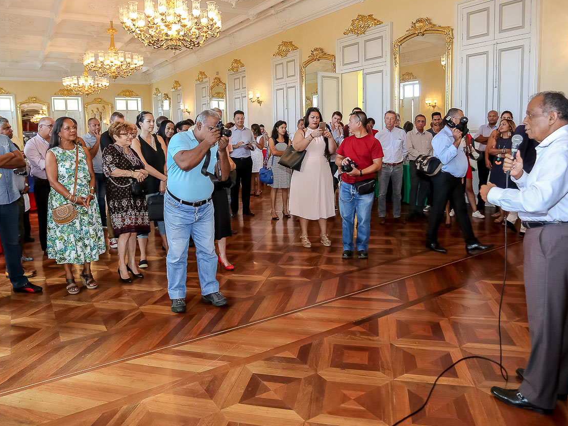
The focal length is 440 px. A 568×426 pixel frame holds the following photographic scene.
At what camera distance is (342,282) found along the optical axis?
3.79 meters

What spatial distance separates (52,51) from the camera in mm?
13567

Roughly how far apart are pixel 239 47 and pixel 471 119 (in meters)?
7.25

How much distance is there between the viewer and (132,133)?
3.72m

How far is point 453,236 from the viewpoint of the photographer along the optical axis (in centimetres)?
541

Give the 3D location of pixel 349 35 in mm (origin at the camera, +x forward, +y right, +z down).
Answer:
(8750, 1275, -3533)

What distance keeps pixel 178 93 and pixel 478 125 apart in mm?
11365

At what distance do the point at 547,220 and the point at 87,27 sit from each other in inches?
481

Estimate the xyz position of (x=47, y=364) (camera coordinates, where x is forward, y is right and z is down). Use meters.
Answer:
(2.41, -1.35, 0.86)

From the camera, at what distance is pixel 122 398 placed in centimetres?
210

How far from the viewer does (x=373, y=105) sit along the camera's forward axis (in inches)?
335

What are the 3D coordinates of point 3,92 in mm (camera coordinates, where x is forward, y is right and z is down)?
(15966, -10859, -4687)

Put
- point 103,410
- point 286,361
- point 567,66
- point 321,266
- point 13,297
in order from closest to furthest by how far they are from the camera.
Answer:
point 103,410, point 286,361, point 13,297, point 321,266, point 567,66

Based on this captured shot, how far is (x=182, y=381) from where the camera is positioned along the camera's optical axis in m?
2.25

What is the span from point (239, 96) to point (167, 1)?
6234mm

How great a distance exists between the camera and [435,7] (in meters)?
7.30

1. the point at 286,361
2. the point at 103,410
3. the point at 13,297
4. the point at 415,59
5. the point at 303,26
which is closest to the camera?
the point at 103,410

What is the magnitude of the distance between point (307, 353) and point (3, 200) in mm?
2561

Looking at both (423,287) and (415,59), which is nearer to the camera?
(423,287)

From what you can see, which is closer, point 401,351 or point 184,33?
point 401,351

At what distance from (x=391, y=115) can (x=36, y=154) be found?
4.54 m

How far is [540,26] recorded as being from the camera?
20.3 ft

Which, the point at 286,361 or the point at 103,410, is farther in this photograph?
the point at 286,361
